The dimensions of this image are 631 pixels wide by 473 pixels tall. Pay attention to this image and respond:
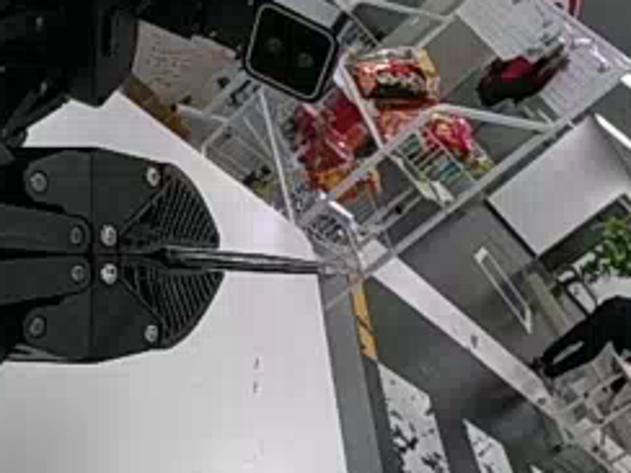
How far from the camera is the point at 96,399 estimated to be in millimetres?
490

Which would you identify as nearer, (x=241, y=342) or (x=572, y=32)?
(x=241, y=342)

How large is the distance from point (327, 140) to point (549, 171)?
6024 millimetres

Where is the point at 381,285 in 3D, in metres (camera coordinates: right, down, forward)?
(0.412, 0.303, 3.422)

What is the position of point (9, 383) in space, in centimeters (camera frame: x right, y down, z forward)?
(-22.3, 11.0, 44.6)

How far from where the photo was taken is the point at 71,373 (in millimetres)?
490

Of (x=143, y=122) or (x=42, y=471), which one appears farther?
(x=143, y=122)

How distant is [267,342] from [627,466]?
18.849ft

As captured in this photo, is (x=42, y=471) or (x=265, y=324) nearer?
(x=42, y=471)

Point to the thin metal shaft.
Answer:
[265, 262]

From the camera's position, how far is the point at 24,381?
45.7 centimetres

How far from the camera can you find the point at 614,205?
264.73 inches

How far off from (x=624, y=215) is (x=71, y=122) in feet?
24.116

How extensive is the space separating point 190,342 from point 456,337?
3466mm

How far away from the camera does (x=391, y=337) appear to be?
2996 millimetres

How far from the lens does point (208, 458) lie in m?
0.530

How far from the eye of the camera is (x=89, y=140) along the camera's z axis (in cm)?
74.1

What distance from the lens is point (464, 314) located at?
4423 mm
